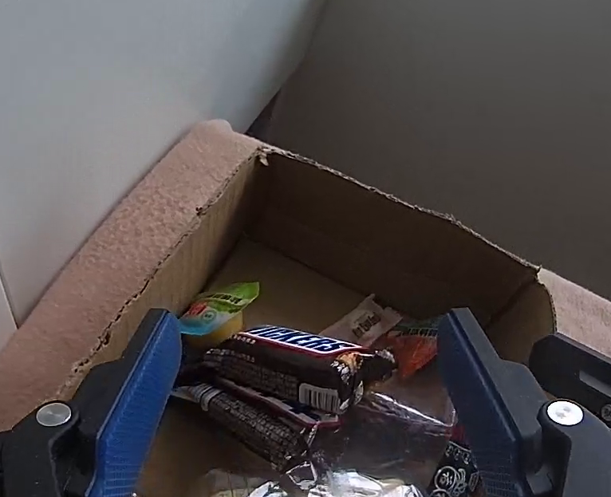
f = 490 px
Comparing pixel (423,175) with pixel (89,21), the object at greater depth is pixel (423,175).
Of pixel (473,114) and pixel (15,78), the one in front from the camera's view is pixel (15,78).
The depth of pixel (211,355) exceeds that of pixel (450,345) by 8.4 cm.
